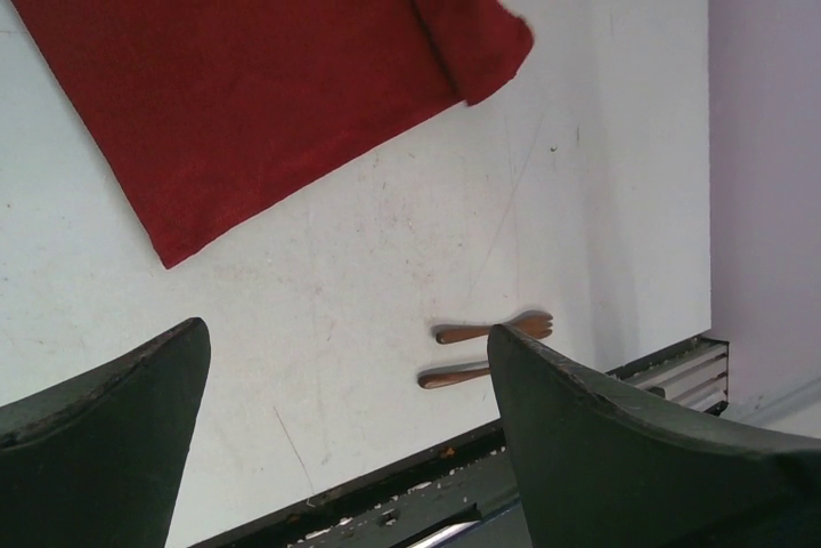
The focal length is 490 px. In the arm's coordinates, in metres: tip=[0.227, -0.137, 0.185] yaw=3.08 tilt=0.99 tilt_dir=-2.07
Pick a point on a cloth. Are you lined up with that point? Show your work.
Cloth: pixel (235, 94)
Where the gripper would land, going straight down: (188, 300)
Offset right in the picture ≈ 0.029 m
Offset up in the picture ≈ 0.128 m
Picture right, in the arm's axes = (cos(yaw), sin(yaw)) = (cos(3.08), sin(3.08)) = (-0.998, 0.062)
Picture up, in the arm's axes = (-sin(yaw), cos(yaw)) = (-0.062, -0.998)
Move = offset right × picture right + offset up × picture up = 0.029 × (-0.998, 0.062) + 0.128 × (-0.062, -0.998) = (-0.037, -0.126) m
Target = tip + move = (0.227, -0.137) + (-0.037, -0.126) = (0.190, -0.263) m
Distance to move = √((-0.037)² + (-0.126)²) = 0.131 m
Lined up (within 0.02 m)? 0.131 ≥ 0.02, so no
